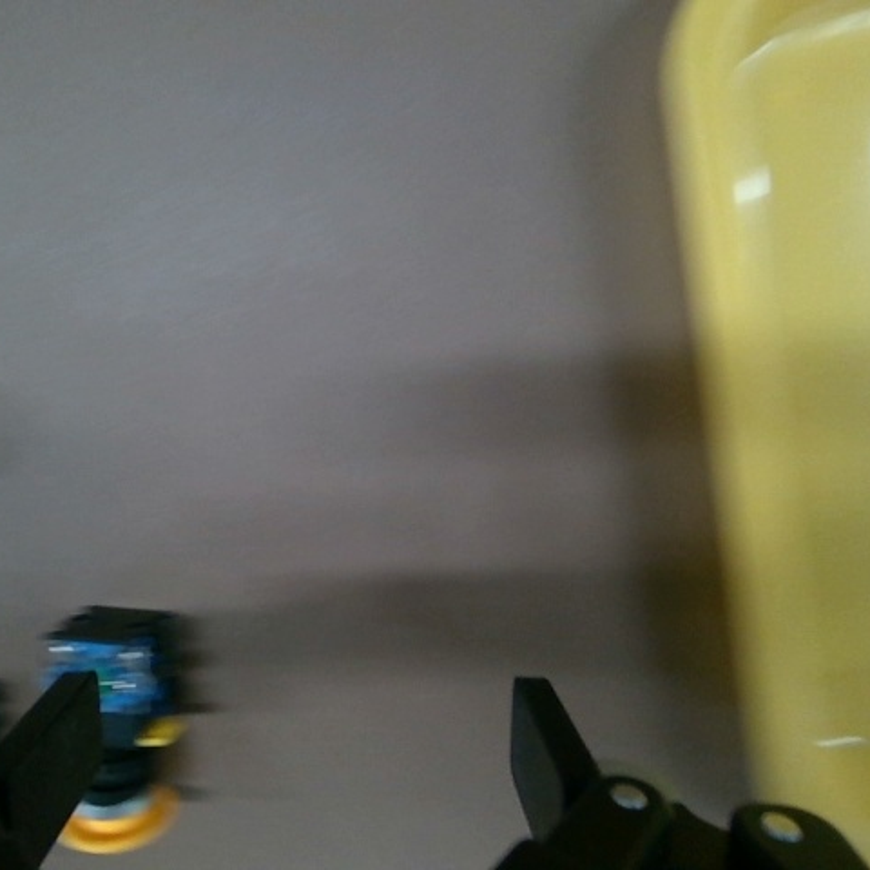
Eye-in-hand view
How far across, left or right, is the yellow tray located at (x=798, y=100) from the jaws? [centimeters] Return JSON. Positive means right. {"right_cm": 13.3}
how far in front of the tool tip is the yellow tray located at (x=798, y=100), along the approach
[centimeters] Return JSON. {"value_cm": 4.4}
